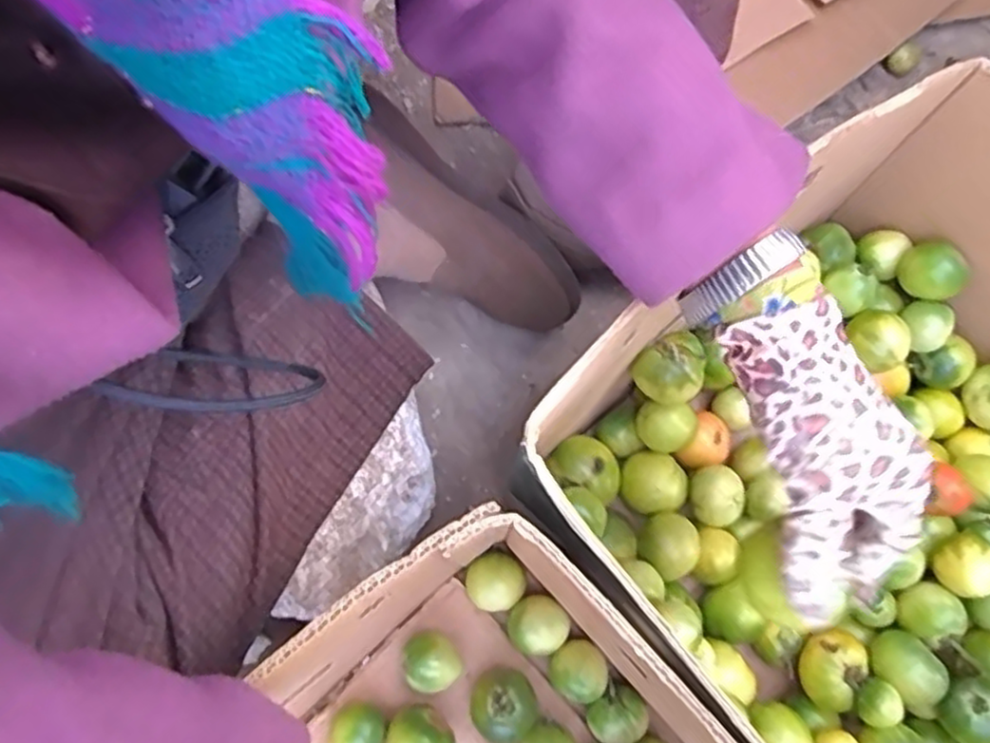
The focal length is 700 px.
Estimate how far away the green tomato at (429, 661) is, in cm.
46.5
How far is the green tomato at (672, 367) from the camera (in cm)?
46.0
